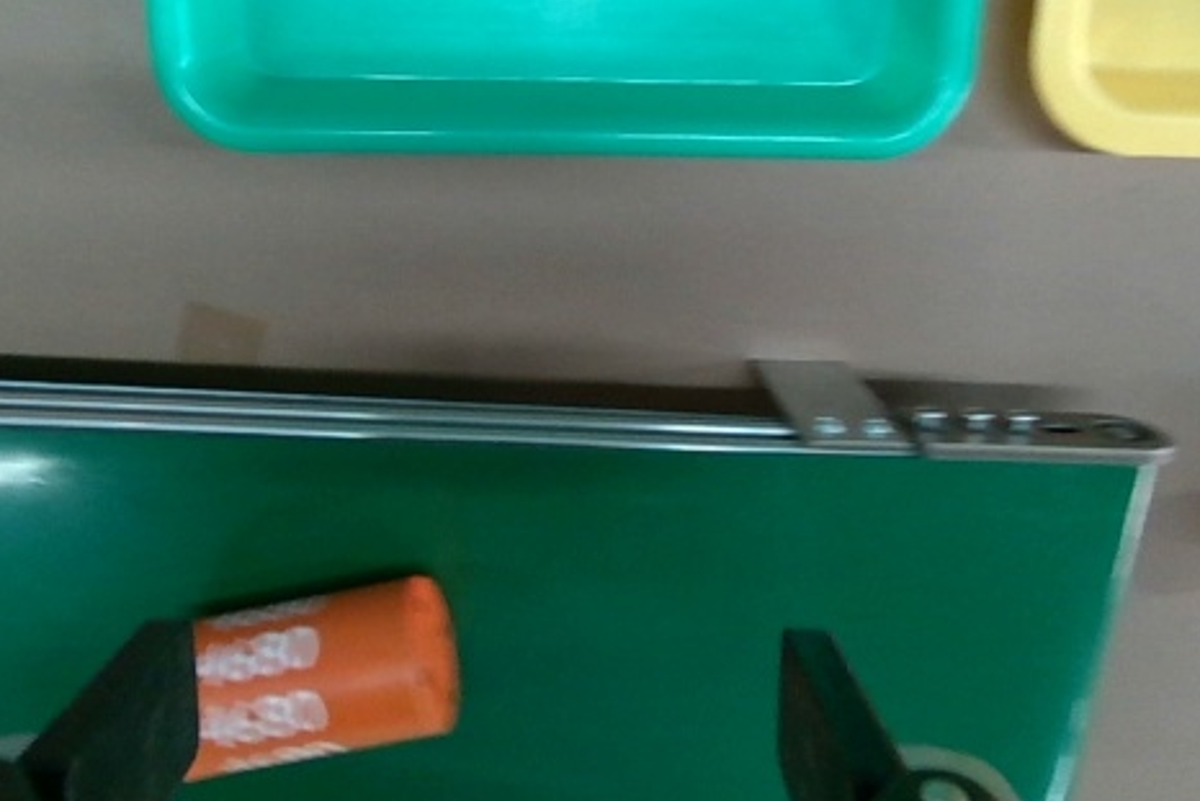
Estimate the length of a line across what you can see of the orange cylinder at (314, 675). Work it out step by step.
Actual size ≈ 4.4 cm
Edges: (301, 601), (329, 752)
Size in pixels = √((329 − 301)² + (752 − 601)²) = 154 px
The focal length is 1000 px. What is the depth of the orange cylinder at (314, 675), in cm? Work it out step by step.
Depth = focal length × actual size / size in pixels = 1000 × 4.4 / 154 = 28.6 cm
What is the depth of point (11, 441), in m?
0.289
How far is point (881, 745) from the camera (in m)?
0.115
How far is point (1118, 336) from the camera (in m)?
0.358
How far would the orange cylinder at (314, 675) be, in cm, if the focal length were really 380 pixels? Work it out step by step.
Depth = focal length × actual size / size in pixels = 380 × 4.4 / 154 = 10.9 cm
